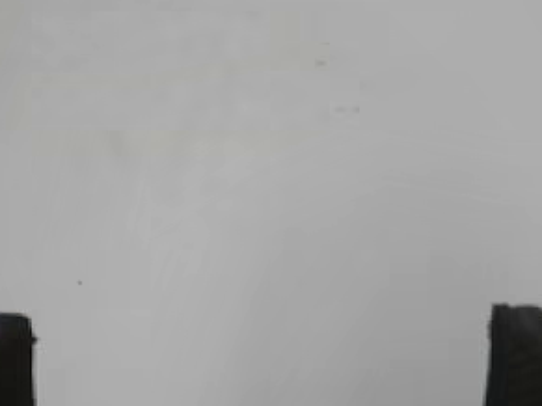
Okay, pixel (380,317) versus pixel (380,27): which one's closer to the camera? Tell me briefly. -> Pixel (380,317) is closest.
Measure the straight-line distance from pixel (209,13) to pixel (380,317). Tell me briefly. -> Roughly 20.0 centimeters in a straight line.
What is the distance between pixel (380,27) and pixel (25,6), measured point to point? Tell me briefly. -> 19.1 centimeters or so.
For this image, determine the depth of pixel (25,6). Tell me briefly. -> Around 48.8 centimeters.
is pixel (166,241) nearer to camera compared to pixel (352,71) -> Yes
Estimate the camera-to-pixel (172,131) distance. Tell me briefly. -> Close to 44.1 centimeters.
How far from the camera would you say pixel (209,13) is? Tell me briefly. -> The camera is 49.1 centimeters from pixel (209,13).
